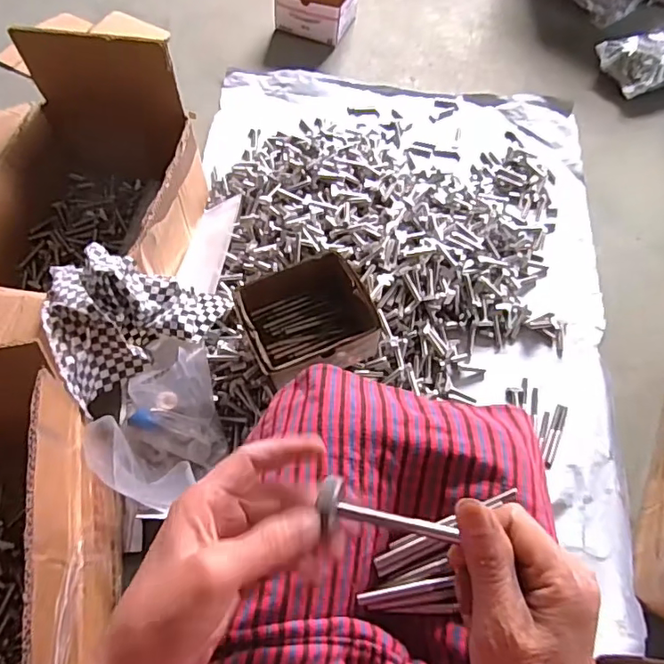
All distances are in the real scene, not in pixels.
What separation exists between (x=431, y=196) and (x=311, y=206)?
0.720 ft

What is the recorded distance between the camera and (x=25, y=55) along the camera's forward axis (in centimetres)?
73.6

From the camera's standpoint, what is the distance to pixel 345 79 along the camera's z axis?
111.1 centimetres

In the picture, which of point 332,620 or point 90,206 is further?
point 90,206

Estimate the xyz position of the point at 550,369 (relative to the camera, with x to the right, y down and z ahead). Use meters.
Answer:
(0.337, 0.058, 0.844)

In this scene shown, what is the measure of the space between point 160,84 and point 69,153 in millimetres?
253

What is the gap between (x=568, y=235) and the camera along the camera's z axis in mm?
961

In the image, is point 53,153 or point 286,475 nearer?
point 286,475

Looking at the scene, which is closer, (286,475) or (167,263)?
(286,475)

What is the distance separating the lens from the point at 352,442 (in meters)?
0.375

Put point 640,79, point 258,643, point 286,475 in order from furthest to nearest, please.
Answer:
point 640,79
point 286,475
point 258,643

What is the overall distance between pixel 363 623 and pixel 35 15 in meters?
1.397

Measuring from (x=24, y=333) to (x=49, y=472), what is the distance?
20.6 centimetres

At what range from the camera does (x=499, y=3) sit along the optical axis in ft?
4.250

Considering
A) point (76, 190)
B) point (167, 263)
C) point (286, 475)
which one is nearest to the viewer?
point (286, 475)

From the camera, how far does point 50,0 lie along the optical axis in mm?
1187

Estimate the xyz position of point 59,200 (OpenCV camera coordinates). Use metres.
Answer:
(-0.454, -0.219, 0.862)

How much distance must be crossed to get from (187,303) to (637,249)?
80.1 cm

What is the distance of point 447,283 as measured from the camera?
824mm

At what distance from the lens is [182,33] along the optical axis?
1.166m

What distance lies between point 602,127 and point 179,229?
881 millimetres

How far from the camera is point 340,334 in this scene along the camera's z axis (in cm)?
71.7

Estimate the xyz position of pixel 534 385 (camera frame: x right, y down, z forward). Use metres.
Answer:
(0.307, 0.081, 0.829)
